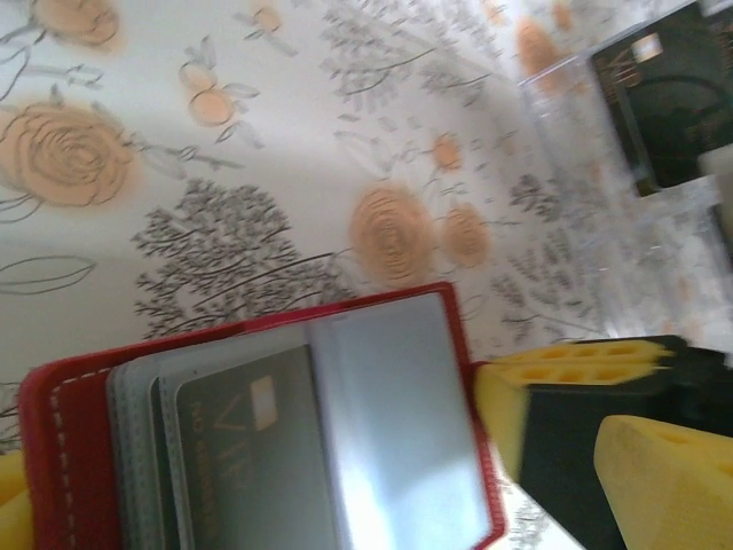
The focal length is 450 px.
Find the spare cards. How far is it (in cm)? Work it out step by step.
Position in the image: (670, 97)
Edges: (649, 25), (699, 158)
Size in pixels = √((699 - 649)² + (158 - 25)²) = 142 px
Physical size ≈ 7.4 cm
Distance = focal length · physical size / size in pixels = 450 · 7.4 / 142 = 23.5 cm
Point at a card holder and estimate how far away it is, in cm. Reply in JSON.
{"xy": [68, 458], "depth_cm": 7.3}
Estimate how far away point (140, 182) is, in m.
0.121
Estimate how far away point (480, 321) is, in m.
0.196
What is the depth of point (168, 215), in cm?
12.4
